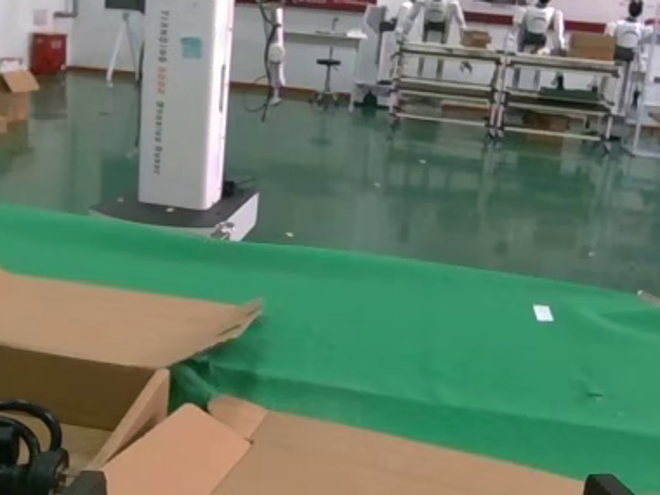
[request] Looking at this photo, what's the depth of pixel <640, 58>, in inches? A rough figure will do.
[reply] 221 in.
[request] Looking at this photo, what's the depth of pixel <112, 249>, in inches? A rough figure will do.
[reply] 31 in.
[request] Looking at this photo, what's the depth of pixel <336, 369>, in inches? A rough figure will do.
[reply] 23 in.
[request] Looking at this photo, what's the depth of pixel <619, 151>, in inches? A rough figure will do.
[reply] 224 in.
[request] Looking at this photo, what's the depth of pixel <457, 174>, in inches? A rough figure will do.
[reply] 182 in.
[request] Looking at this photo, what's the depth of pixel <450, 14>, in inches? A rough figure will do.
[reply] 233 in.
